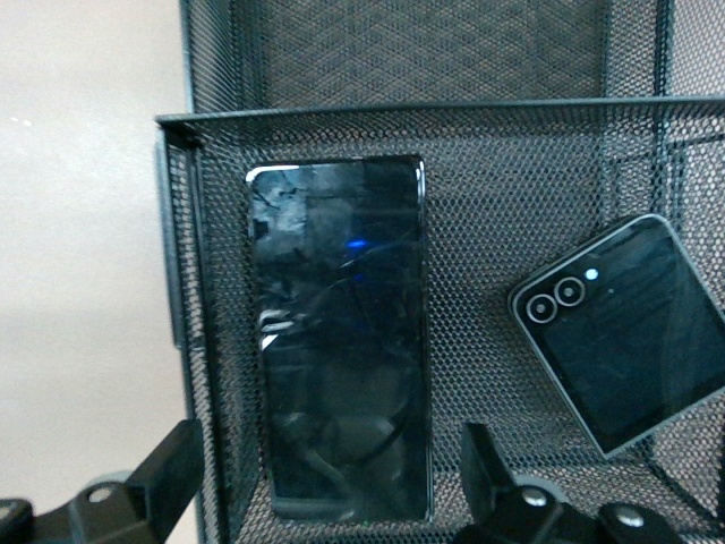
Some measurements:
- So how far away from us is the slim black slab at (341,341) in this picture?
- Approx. 18.9 cm.
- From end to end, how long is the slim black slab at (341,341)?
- Approx. 16.2 cm.
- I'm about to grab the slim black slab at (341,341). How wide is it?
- Approx. 7.2 cm.
